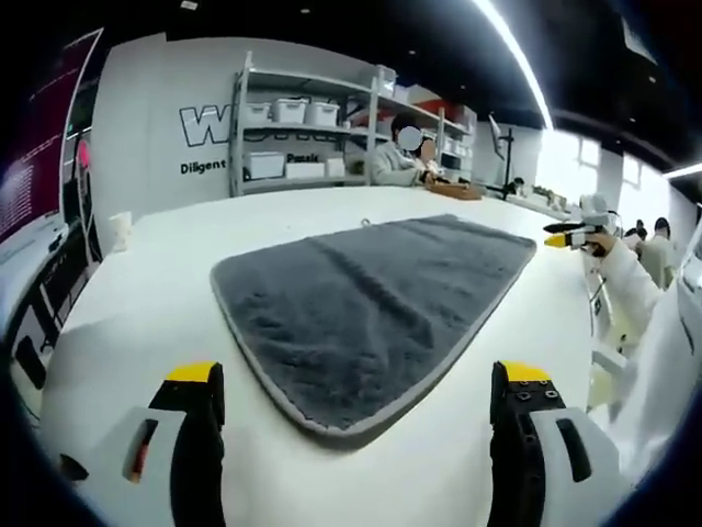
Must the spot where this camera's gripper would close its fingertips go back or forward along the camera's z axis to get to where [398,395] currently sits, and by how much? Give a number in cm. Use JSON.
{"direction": "forward", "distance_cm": 2.6}

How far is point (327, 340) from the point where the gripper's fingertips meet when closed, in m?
0.083

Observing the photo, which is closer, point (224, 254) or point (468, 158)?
point (224, 254)

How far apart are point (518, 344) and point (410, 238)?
1.031 feet

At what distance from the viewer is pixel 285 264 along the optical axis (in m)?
0.336

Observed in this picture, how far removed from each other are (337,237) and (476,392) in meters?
0.359

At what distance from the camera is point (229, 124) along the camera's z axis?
1.940 metres

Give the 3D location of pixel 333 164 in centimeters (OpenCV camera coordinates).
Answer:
(-25.7, -117.8, 258.7)

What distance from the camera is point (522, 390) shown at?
0.225ft

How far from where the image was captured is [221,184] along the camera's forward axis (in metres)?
2.160

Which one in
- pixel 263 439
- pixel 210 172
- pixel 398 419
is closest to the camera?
pixel 263 439

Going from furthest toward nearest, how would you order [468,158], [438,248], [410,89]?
[468,158], [410,89], [438,248]

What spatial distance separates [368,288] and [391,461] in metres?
0.205

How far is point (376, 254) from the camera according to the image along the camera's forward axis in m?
0.386

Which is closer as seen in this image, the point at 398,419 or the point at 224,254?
the point at 398,419

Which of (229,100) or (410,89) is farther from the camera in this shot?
(410,89)

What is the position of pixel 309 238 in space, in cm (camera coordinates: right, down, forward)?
(-8.6, -4.6, 43.1)

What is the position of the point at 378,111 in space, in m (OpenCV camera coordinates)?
(0.355, -2.316, 3.002)

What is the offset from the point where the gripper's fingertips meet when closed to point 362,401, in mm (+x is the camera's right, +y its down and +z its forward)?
(7, 47, 20)

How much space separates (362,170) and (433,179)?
69.51 inches

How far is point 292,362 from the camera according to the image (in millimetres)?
173

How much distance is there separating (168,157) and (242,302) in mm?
2543

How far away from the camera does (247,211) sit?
2.175 ft

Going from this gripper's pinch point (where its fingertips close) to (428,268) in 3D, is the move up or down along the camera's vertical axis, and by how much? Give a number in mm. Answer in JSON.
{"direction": "up", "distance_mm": 43}

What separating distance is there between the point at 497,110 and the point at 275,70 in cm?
530.1

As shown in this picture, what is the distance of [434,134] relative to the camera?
339.2 centimetres

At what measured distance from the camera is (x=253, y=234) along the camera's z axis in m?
0.467
